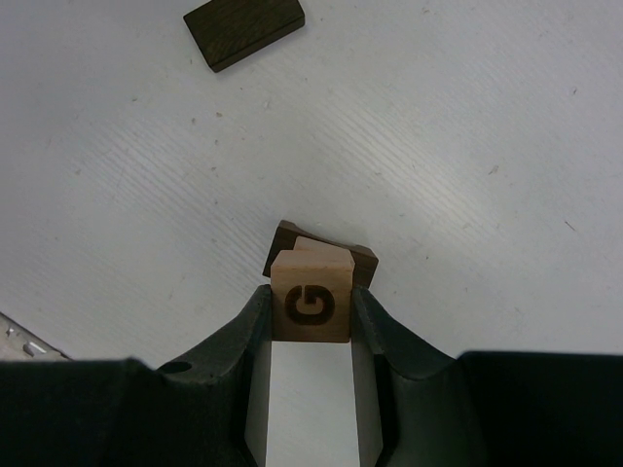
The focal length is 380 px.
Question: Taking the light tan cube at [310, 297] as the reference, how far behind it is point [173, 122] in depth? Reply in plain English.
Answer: That's about 7.5 cm.

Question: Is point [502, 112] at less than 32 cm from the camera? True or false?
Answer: true

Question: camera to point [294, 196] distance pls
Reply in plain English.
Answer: I'd estimate 22.1 cm.

